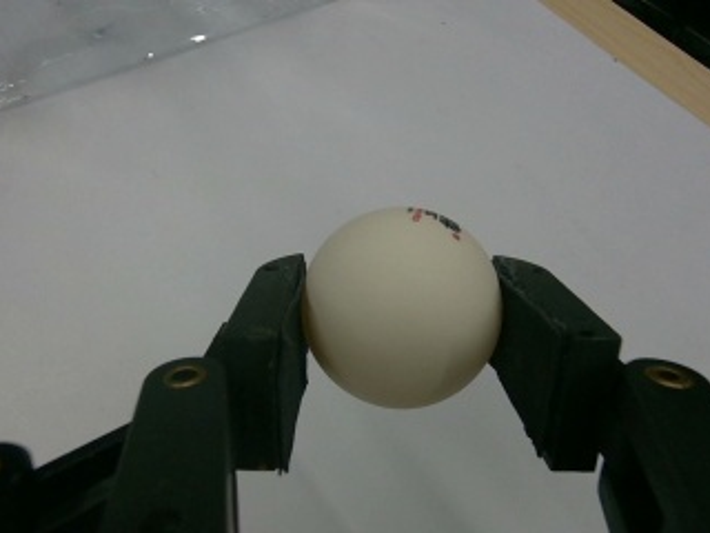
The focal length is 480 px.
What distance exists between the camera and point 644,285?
235 mm

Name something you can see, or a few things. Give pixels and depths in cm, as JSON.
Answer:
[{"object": "white ball", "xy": [402, 305], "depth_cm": 7.9}]

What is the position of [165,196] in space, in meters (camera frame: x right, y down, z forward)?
(-0.090, -0.033, 0.228)

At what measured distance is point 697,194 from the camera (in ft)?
0.887

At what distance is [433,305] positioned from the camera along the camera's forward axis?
0.260 feet

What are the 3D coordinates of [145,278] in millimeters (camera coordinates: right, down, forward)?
(-90, 5, 206)

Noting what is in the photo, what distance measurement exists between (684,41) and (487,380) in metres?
1.716

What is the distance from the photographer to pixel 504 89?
0.296m

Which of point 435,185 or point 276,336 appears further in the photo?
point 435,185

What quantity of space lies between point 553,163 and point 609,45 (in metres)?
0.171

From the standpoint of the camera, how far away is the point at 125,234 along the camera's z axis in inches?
8.49

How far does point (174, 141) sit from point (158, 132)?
10 mm

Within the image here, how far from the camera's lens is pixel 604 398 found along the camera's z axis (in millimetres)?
73

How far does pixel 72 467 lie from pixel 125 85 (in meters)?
0.250

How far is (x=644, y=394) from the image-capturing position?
6.4 cm

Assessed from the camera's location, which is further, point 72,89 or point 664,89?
point 664,89

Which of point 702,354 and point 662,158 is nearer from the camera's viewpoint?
point 702,354

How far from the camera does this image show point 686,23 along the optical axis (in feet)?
4.846
